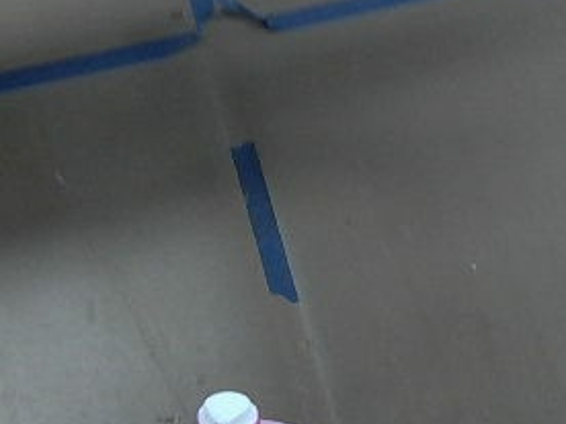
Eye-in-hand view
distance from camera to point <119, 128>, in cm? 41.0
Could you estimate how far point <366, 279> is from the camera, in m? 0.374
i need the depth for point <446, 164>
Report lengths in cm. 39.3
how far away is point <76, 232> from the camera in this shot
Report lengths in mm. 391
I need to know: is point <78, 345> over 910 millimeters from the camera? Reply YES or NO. NO
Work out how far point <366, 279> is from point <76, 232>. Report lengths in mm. 117
